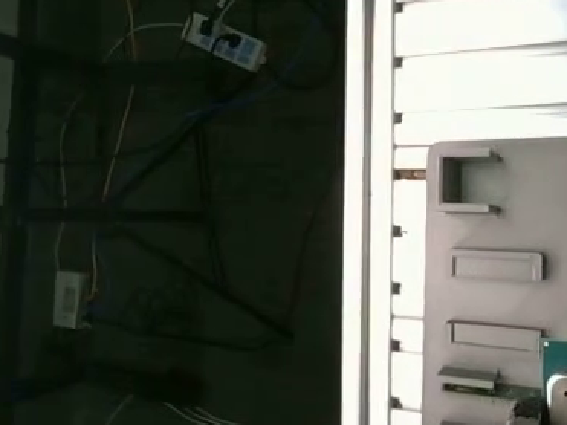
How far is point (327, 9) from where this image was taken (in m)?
1.251

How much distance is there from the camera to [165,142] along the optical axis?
4.716 feet

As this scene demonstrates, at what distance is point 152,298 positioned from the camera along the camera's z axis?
1.448 meters

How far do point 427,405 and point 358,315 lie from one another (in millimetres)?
66

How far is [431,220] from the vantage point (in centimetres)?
34.4

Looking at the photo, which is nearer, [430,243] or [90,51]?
[430,243]

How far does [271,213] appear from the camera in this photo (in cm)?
130.2

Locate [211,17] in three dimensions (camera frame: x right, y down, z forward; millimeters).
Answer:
(-163, -446, 1377)

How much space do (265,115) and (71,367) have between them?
2.695 ft

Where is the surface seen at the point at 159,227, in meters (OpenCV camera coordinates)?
(-0.290, 0.033, 1.441)

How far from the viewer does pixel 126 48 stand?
1497 millimetres

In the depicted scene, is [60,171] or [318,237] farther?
[60,171]

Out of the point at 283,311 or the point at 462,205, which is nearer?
the point at 462,205

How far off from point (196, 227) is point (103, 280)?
0.309m

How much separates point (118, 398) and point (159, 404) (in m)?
0.125

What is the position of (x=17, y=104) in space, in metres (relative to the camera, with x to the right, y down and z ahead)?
(-0.687, -0.280, 1.574)

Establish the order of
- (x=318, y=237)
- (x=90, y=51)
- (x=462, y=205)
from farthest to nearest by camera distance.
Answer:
(x=90, y=51)
(x=318, y=237)
(x=462, y=205)

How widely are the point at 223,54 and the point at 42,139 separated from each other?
59.9 cm

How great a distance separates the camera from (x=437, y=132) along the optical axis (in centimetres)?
35.5

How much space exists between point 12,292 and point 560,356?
1.662 metres

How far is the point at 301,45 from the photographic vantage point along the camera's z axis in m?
1.276

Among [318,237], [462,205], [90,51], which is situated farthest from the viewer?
[90,51]

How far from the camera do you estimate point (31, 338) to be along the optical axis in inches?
63.87
